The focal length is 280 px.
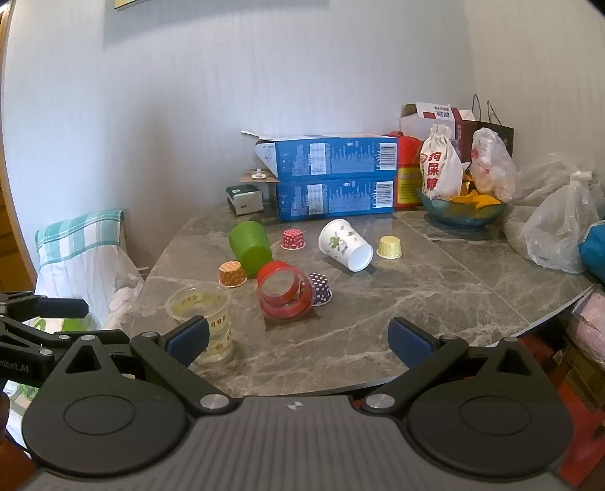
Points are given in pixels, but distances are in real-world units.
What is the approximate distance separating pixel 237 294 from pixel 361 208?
431 mm

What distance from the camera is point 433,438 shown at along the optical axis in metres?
0.040

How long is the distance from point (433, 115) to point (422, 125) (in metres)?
0.065

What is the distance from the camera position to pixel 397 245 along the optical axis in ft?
1.639

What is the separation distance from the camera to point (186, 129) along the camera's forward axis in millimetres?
818

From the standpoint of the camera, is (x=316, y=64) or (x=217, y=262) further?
(x=316, y=64)

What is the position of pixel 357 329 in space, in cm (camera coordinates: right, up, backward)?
(7.7, -9.9, -34.1)

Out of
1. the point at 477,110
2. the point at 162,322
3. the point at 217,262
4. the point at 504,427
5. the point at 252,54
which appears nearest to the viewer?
the point at 504,427

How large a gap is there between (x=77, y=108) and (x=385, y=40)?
3.765 ft

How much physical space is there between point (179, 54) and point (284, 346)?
93.2 centimetres

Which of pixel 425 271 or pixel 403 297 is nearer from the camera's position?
pixel 403 297

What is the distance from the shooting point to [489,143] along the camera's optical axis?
48.1 centimetres

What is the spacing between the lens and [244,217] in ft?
2.599

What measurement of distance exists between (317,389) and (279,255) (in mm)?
323

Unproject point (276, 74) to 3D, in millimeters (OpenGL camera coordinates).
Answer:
(-65, 575, -785)

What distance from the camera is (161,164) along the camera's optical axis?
0.850m

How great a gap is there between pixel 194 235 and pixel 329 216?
351mm

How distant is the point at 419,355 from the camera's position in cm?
9.6

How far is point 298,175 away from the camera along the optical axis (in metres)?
0.672

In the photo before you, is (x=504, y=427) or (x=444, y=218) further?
(x=444, y=218)

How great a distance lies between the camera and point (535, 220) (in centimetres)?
42.4

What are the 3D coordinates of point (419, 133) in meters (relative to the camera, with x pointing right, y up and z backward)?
(0.398, 0.383, -0.800)

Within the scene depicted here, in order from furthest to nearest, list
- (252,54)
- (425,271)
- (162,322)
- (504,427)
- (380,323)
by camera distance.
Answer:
(252,54) > (425,271) > (162,322) > (380,323) > (504,427)
